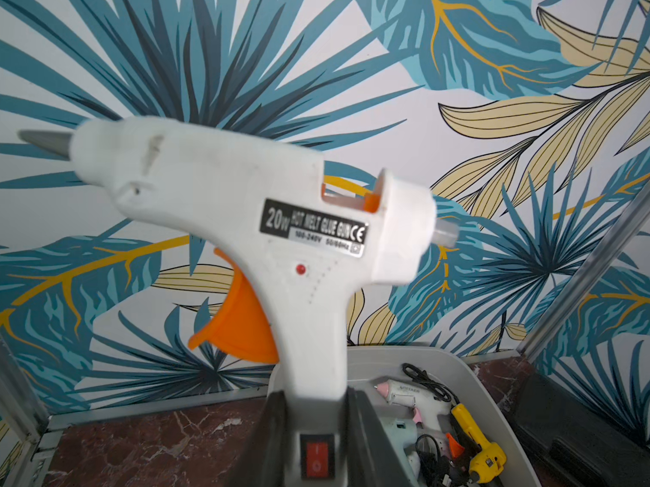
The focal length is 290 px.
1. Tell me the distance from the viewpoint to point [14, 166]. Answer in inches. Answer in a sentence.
Measured from the camera, point [14, 166] is 12.2in away.
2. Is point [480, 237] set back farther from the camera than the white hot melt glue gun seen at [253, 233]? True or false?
true
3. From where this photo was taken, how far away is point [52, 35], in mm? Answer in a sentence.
The depth of point [52, 35] is 263mm.
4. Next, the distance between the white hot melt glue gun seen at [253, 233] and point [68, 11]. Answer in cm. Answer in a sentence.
Measured in 3D, the distance from the white hot melt glue gun seen at [253, 233] to point [68, 11] is 35.1cm.
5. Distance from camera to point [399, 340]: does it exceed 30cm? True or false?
true
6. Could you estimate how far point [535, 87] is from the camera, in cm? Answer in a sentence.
The distance between the lens and point [535, 87] is 45.1cm.
